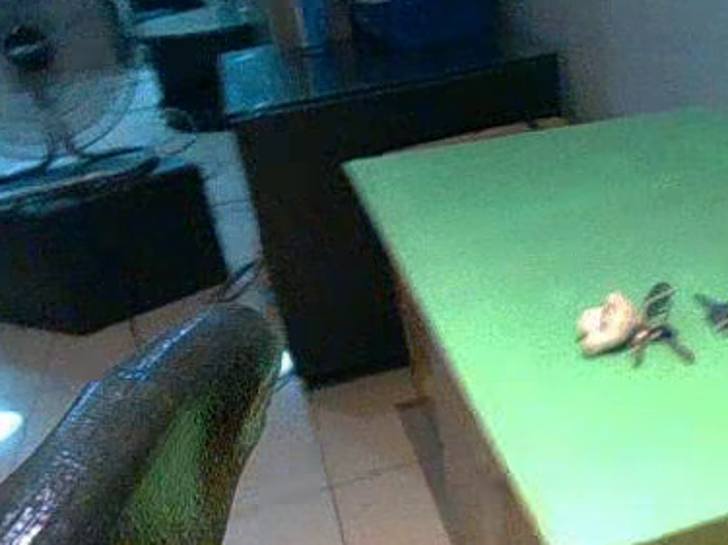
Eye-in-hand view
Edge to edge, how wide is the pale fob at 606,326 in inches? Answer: 1.7
